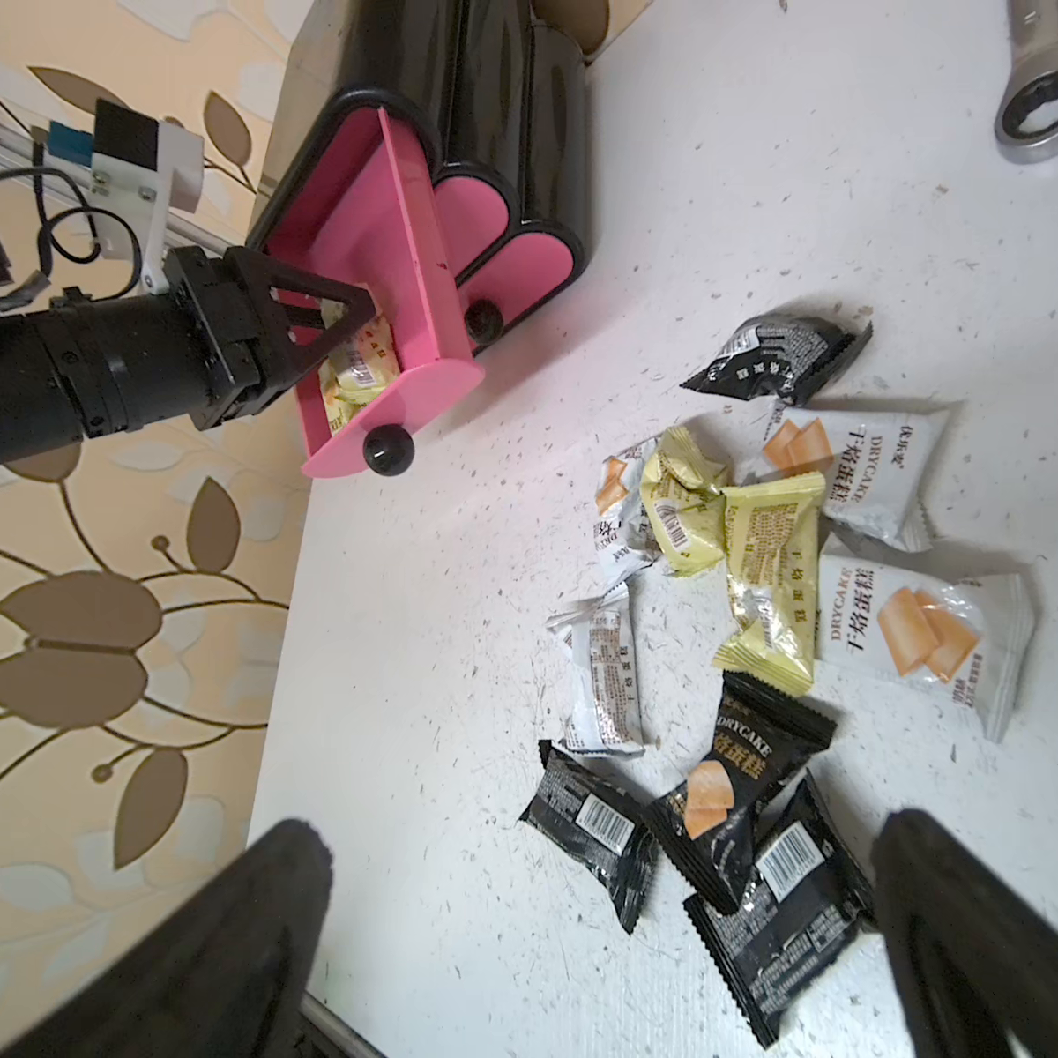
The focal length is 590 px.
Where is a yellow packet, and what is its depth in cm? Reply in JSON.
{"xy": [771, 526], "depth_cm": 25.5}
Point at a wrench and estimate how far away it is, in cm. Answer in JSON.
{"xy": [1047, 71], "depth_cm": 23.4}
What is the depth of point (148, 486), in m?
0.71
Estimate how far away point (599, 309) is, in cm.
41.8
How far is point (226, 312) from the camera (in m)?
0.30
